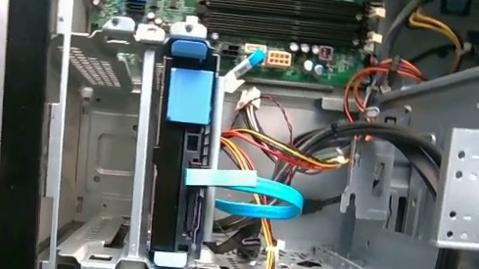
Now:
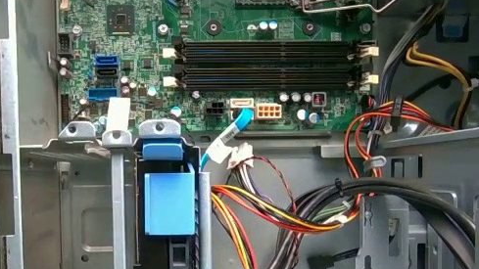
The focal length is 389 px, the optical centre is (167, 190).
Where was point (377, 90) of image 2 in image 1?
[380, 50]
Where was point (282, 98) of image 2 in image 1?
[292, 48]
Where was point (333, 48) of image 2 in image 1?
[344, 7]
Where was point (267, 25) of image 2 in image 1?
out of view
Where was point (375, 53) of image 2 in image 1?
[382, 14]
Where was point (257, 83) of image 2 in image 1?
[271, 32]
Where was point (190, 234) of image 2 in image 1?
[204, 124]
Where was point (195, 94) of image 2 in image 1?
[214, 35]
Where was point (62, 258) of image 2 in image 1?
[76, 176]
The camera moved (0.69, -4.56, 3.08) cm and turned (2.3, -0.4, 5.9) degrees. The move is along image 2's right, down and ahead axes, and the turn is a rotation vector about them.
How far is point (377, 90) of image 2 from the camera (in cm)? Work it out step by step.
In image 1: (380, 50)
Lens distortion: small
With the camera's turn undone = (380, 50) rotated by (-2.3, 0.4, -5.9) degrees = (366, 46)
Disparity in y = 46 − 90 = -44 px
Pixels from centre = 46 − 190 = -144 px
Depth = (focal length × move down − pixels from centre × move ahead) ÷ disparity = (389 × (-4.56) − (-144) × 3.08) ÷ (-44) = (-1773.84 − (-443.52)) ÷ (-44) = -1330.32 ÷ (-44) = 30.2 cm
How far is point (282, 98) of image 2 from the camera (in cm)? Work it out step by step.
In image 1: (292, 48)
Lens distortion: small
With the camera's turn undone = (292, 48) rotated by (-2.3, 0.4, -5.9) degrees = (279, 53)
Disparity in y = 53 − 98 = -45 px
Pixels from centre = 53 − 190 = -137 px
Depth = (focal length × move down − pixels from centre × move ahead) ÷ disparity = (389 × (-4.56) − (-137) × 3.08) ÷ (-45) = (-1773.84 − (-421.96)) ÷ (-45) = -1351.88 ÷ (-45) = 30.0 cm
